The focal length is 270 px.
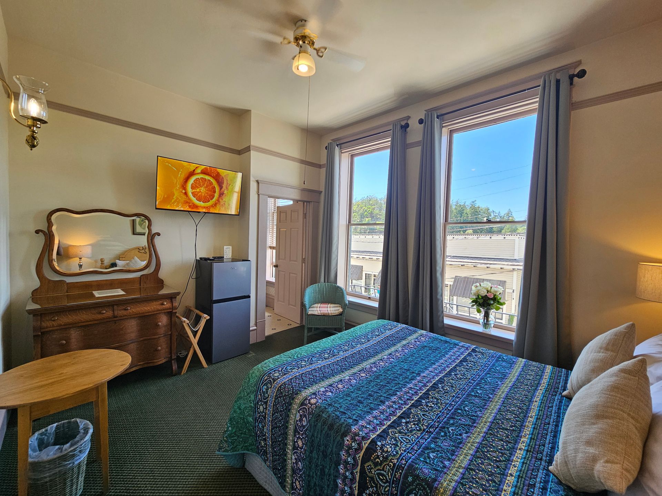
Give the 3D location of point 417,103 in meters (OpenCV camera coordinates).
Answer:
(1.04, -1.75, 3.29)

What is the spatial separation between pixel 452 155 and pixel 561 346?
2.17 meters

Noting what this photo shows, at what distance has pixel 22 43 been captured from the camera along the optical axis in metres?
2.35

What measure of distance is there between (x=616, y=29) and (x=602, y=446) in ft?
9.55

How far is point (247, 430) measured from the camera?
5.28ft

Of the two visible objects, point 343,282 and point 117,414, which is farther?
point 343,282

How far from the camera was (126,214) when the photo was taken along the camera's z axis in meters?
2.92

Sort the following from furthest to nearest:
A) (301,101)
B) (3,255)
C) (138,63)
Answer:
1. (301,101)
2. (138,63)
3. (3,255)

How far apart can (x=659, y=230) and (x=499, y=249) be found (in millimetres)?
1069

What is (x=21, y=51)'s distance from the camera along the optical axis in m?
2.35

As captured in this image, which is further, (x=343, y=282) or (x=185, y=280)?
(x=343, y=282)

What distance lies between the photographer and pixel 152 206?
3.09m

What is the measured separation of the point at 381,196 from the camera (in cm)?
386

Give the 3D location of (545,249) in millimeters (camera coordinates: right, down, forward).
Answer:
(1865, 13, 2367)

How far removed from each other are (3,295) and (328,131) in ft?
13.0

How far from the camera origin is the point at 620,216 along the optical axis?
2.14 meters

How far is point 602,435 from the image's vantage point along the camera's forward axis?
917mm

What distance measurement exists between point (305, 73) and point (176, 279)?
8.79 feet

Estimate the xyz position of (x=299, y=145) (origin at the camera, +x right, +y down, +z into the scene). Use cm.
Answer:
(-48, -155, 411)

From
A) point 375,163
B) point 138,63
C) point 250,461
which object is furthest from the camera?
point 375,163

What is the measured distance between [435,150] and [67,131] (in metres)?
3.67

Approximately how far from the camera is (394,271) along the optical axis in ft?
10.9

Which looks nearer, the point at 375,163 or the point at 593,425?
the point at 593,425
